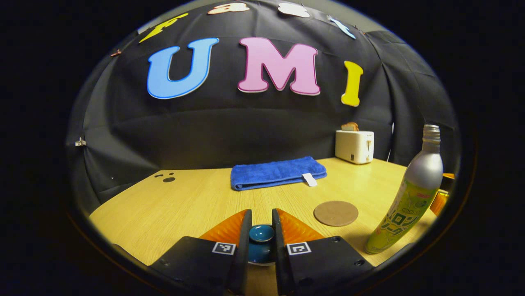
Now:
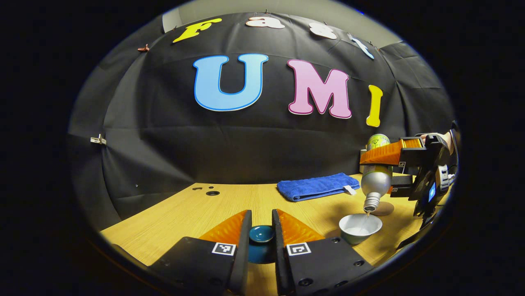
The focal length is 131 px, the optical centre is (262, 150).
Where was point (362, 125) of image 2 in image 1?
[336, 103]
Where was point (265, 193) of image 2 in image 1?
[218, 178]
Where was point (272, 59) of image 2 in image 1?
[224, 40]
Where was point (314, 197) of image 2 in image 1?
[262, 186]
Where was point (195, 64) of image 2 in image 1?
[150, 58]
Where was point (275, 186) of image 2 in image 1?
[230, 170]
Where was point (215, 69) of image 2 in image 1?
[166, 60]
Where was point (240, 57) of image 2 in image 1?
[190, 44]
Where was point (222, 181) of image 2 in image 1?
[184, 167]
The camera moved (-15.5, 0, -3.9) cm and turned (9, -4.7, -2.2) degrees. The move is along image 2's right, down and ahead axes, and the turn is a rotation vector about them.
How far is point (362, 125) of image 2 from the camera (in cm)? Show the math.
Same point in image 1: (336, 103)
Lens distortion: too large to triangulate
Estimated depth ≈ 58.9 cm
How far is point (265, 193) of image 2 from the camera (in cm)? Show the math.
Same point in image 1: (218, 178)
Lens distortion: too large to triangulate
Estimated depth ≈ 50.5 cm
